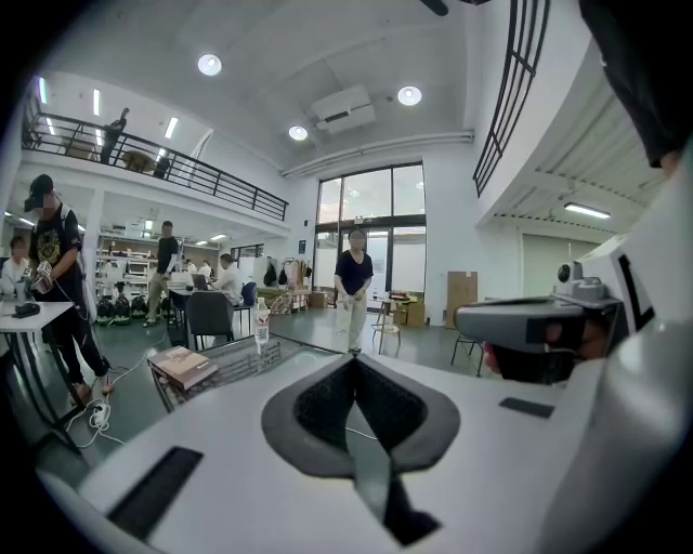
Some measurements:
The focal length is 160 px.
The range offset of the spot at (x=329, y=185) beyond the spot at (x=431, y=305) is 1.5 metres.
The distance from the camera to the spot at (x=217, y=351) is 0.6 metres.
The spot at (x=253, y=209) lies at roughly 4.3 metres from the camera.
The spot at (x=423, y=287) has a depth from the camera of 3.9 metres.
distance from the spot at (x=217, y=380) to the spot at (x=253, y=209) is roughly 5.1 metres
